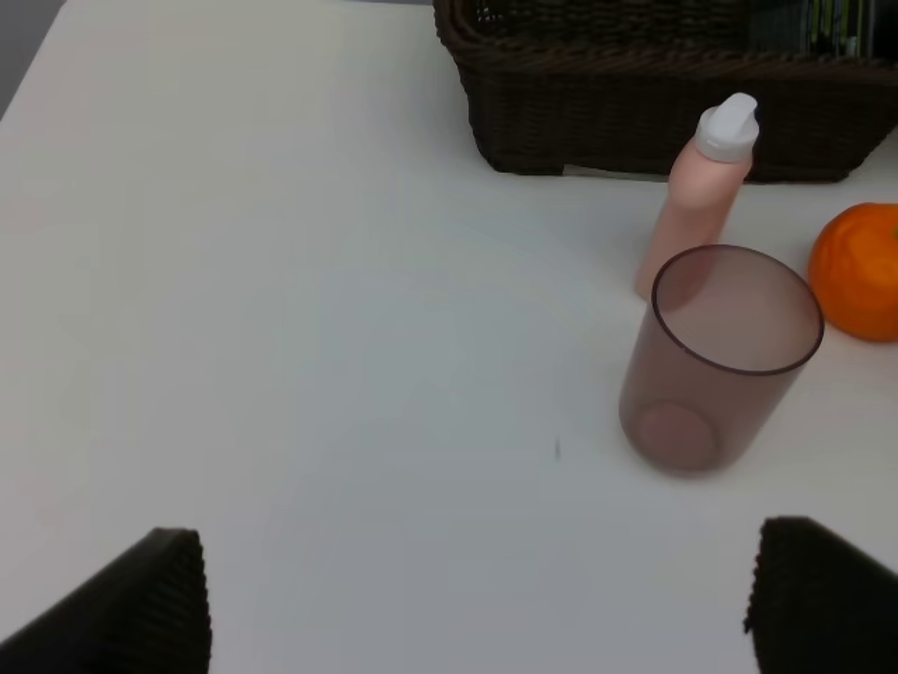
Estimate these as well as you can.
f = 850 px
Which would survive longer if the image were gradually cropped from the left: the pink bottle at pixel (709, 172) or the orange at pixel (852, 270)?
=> the orange
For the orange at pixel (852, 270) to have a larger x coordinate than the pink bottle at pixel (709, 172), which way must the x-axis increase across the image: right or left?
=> right
